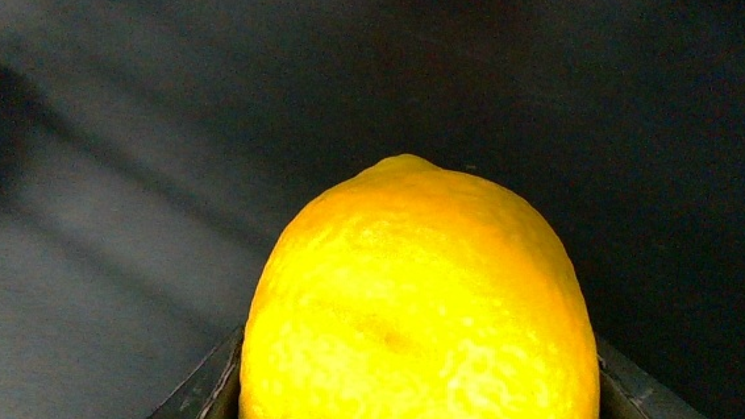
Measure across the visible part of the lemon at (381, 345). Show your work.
Physical size ≈ 5.2 cm
Edges: (244, 345), (595, 345)
Size in the image = 595 − 244 = 351 px
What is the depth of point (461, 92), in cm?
18.0
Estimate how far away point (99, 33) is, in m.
0.173
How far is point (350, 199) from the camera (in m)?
0.080
